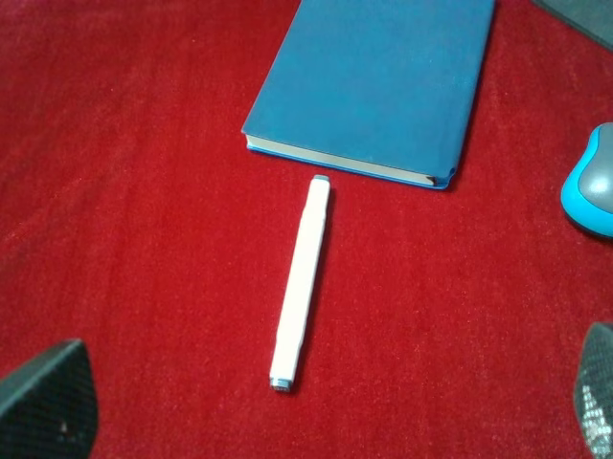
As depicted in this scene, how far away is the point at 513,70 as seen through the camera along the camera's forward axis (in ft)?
1.536

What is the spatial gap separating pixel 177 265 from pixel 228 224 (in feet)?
0.149

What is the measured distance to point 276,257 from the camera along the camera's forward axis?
0.395m

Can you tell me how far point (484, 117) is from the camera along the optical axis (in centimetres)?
44.5

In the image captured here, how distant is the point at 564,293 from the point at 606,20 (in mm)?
259

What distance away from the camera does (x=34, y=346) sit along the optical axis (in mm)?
374

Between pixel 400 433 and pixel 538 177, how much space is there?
8.08 inches

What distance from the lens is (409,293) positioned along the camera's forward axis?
375 millimetres

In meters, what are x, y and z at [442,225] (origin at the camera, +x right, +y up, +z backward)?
(0.093, 0.000, -0.399)

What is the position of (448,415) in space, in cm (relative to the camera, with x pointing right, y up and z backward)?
(8.2, -10.8, -33.5)

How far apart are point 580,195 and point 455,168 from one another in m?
0.081

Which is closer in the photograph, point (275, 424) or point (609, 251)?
point (275, 424)

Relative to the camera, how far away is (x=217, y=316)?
37.6 cm

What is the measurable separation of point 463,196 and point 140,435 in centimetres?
26.0

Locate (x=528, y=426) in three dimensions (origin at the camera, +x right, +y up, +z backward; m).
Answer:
(0.124, -0.112, -0.330)

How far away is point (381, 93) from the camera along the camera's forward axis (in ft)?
1.457

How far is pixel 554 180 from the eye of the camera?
0.412 meters

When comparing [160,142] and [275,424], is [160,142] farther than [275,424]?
Yes

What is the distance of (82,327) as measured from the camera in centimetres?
37.8

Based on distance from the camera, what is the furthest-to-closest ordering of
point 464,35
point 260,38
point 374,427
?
1. point 260,38
2. point 464,35
3. point 374,427

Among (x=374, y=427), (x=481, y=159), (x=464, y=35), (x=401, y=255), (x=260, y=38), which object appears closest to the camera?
(x=374, y=427)

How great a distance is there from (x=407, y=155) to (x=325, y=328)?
0.453 feet

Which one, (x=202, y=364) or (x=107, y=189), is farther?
(x=107, y=189)
